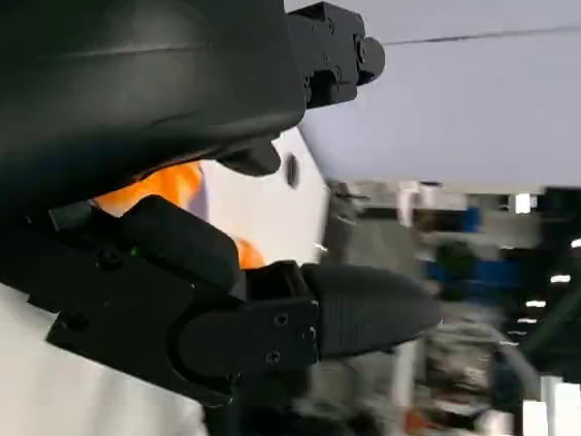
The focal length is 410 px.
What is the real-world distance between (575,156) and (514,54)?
27.9cm

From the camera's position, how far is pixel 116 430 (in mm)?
342

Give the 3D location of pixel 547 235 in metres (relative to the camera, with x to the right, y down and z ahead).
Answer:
(2.281, 0.152, 3.479)

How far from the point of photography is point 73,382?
1.018 ft

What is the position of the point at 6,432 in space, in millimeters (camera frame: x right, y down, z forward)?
(-182, 138, 265)

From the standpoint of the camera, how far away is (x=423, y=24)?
0.525 m

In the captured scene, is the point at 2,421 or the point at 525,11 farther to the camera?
the point at 525,11

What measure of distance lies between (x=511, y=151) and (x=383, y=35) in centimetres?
34.8

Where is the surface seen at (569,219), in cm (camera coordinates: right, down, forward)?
(245.3, 1.4, 343.8)

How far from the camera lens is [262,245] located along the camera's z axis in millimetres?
607

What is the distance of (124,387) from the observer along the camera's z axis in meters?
0.353

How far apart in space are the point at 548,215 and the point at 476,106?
11.408 ft

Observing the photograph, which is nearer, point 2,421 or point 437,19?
point 2,421

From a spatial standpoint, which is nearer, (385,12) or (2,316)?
(2,316)

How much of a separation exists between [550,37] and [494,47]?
65 mm

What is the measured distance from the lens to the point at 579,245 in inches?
130.51

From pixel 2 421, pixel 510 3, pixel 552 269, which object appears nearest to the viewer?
pixel 2 421

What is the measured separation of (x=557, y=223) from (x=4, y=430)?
13.425 feet

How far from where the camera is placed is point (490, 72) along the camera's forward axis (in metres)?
0.575

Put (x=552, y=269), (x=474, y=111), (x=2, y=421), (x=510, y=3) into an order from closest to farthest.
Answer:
(x=2, y=421) < (x=510, y=3) < (x=474, y=111) < (x=552, y=269)

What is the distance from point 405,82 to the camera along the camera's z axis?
625 mm

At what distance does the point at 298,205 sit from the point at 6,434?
1.768 ft

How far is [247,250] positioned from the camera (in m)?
0.495
